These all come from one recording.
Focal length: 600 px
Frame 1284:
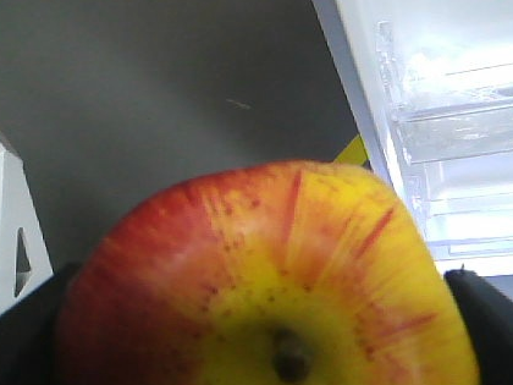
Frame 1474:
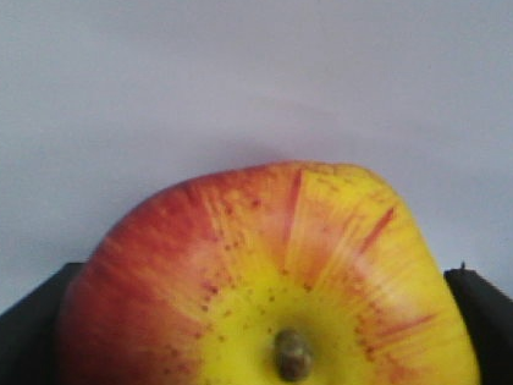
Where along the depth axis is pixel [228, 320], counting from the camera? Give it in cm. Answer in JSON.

{"value_cm": 9}

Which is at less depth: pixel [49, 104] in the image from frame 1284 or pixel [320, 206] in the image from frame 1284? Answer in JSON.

{"value": "pixel [320, 206] in the image from frame 1284"}

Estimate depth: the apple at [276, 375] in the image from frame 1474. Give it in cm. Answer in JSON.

{"value_cm": 9}

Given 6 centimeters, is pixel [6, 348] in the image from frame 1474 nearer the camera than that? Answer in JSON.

{"value": false}

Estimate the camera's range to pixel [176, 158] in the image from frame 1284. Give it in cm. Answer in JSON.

{"value_cm": 135}

